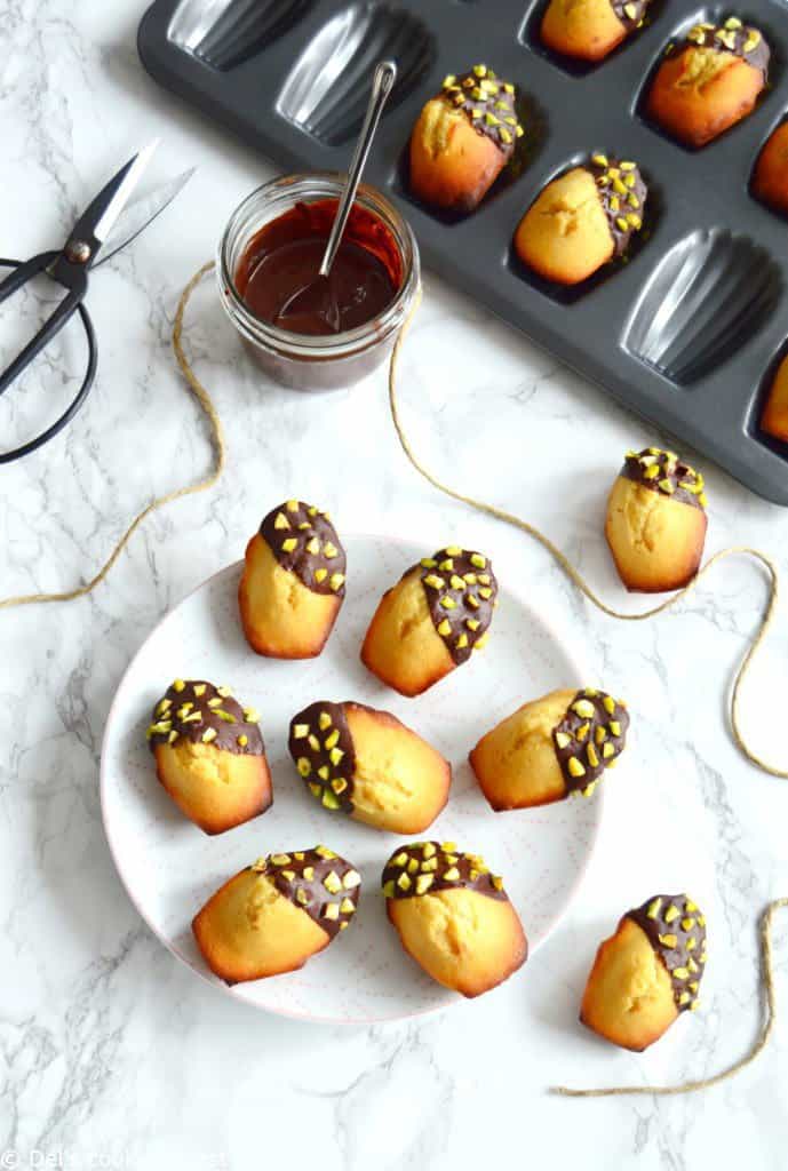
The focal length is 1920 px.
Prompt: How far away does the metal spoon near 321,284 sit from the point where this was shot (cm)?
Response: 82.3 cm.

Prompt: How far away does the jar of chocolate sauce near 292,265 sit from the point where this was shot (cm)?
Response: 82.8 cm.

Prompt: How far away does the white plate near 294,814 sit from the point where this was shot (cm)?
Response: 79.7 cm.

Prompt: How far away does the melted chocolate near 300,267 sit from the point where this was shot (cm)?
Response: 82.7 cm.

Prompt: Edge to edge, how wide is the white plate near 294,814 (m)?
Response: 0.207 m.

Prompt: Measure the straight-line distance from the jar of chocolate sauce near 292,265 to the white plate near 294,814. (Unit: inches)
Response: 9.3 in.

